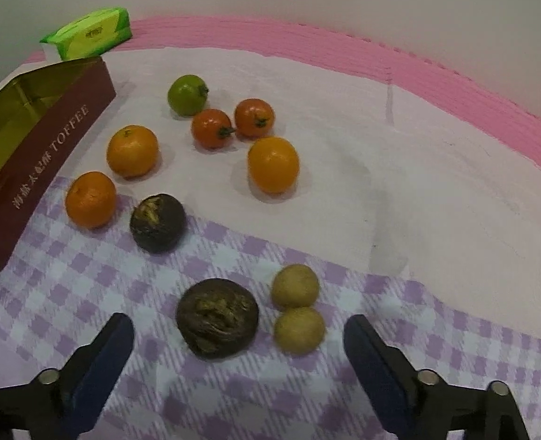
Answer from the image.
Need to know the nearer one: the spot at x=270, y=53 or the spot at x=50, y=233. The spot at x=50, y=233
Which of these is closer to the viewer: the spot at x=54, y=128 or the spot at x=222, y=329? The spot at x=222, y=329
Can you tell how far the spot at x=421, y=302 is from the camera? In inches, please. 5.7 inches
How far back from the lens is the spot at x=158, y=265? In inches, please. 6.3 inches
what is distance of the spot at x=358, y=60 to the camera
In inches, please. 12.7 inches
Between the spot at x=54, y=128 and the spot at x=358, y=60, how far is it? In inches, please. 13.9 inches
